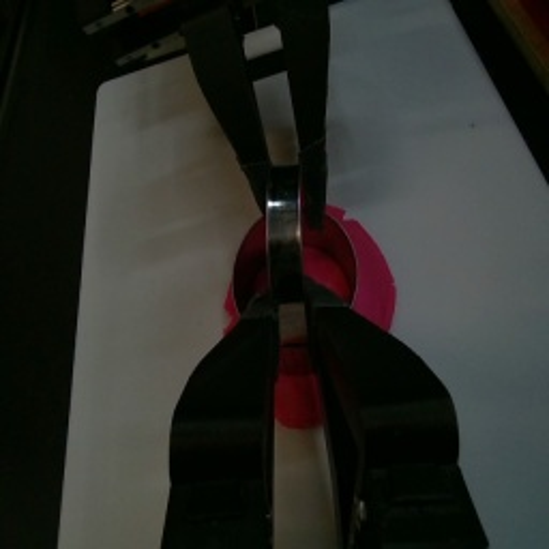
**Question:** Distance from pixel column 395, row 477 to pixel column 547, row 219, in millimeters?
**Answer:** 168 mm.

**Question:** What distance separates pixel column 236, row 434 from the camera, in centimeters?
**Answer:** 7.1 cm.

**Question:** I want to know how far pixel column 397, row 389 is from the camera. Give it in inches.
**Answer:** 3.0 in.

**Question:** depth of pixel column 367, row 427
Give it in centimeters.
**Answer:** 7.1 cm.

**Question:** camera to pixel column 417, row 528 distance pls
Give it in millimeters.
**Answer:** 63 mm.

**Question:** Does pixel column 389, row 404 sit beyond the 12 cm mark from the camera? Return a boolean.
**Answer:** False

